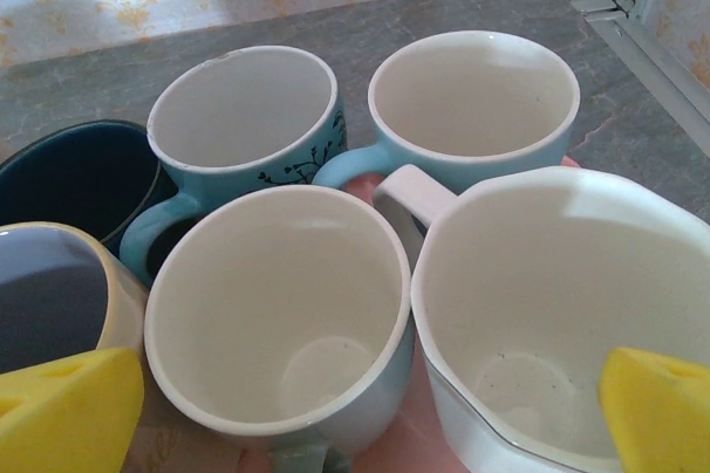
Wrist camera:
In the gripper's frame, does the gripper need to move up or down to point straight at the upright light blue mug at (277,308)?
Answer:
down
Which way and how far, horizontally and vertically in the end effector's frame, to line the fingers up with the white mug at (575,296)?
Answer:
7.4 cm to the right, 3.2 cm down
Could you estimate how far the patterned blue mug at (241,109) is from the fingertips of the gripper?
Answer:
16.1 cm
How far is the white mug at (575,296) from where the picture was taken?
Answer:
16.5 cm
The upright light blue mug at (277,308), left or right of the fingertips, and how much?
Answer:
3.9 cm to the left
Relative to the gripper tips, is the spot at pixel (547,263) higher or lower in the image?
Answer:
higher
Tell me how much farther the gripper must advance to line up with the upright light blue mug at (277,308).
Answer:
8.4 cm
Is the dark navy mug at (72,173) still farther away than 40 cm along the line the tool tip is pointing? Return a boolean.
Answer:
false
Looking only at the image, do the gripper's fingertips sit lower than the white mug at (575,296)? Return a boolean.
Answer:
true
